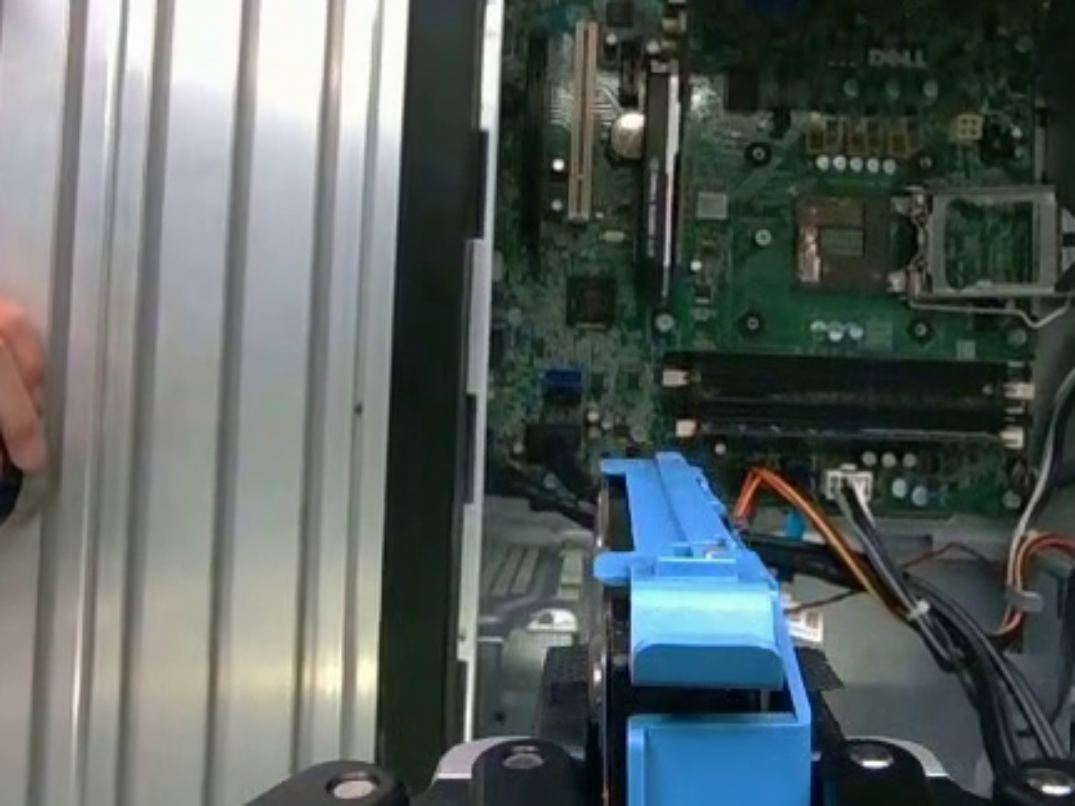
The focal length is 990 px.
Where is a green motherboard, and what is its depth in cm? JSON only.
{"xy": [824, 116], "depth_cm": 43.9}
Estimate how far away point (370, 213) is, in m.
0.456
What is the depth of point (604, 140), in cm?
43.2
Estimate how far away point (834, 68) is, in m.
0.440
